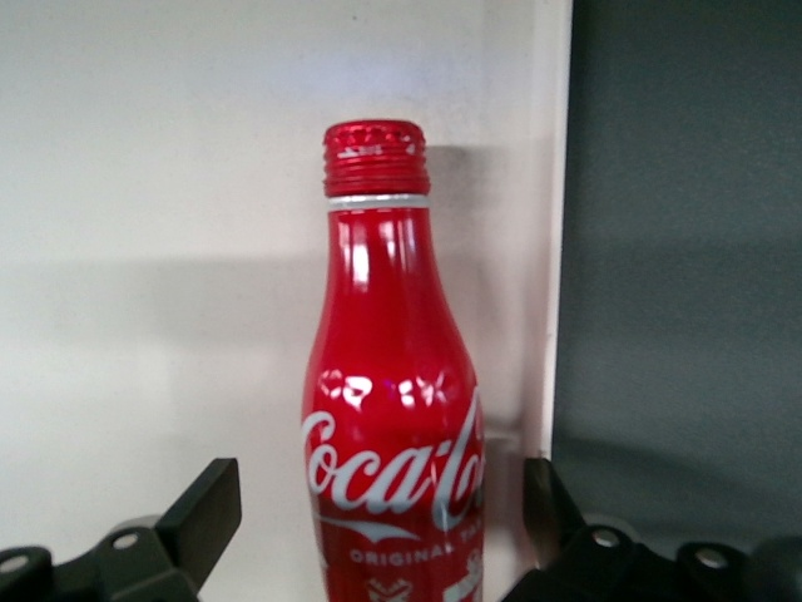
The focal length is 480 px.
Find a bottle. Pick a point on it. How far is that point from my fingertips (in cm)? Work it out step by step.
Where the fingertips would meet: at (376, 467), depth ~ 15.5 cm
Bottle: at (391, 414), depth ~ 12.2 cm
Ahead = object depth - fingertip depth = 12.2 - 15.5 = -3.3 cm
Right of the fingertips ~ 0.6 cm
Down from the fingertips ~ -2.5 cm
Distance = sqrt(ahead**2 + right**2 + down**2) = sqrt((-3.3)**2 + 0.6**2 + (-2.5)**2) = 4.2 cm
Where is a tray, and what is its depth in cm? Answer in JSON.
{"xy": [152, 188], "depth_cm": 18.1}
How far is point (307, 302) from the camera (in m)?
0.177
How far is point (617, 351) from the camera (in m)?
0.160
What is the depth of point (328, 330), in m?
0.131
